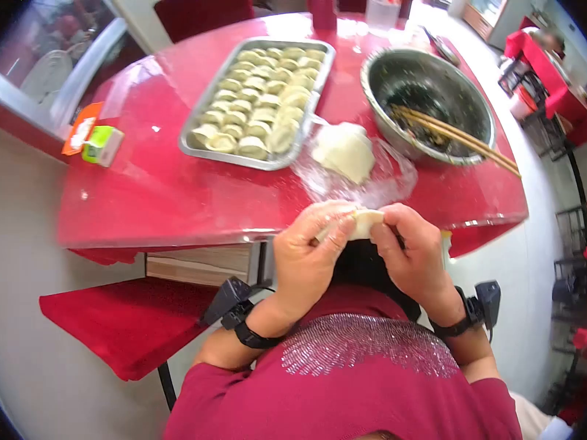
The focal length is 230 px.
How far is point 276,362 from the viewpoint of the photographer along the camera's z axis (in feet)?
0.659

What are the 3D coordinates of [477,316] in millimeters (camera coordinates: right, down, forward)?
(214, 110, 178)

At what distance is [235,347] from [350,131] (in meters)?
0.334

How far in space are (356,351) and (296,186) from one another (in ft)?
0.759

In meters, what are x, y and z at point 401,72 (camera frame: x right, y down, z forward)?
(0.199, -0.275, 0.315)

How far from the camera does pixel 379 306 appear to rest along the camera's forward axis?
336mm

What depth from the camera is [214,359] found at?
238 mm

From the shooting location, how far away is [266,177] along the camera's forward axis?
330mm

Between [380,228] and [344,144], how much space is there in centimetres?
15.4

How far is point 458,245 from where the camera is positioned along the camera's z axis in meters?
0.608

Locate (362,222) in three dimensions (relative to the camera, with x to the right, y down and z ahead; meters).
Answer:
(0.061, 0.002, 0.195)

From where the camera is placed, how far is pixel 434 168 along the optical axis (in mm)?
332

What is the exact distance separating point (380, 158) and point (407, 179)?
0.052m

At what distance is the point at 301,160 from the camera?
0.315 m

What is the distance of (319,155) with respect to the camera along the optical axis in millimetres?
317

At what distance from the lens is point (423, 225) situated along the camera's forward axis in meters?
0.172

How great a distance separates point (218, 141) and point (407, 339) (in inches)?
15.00
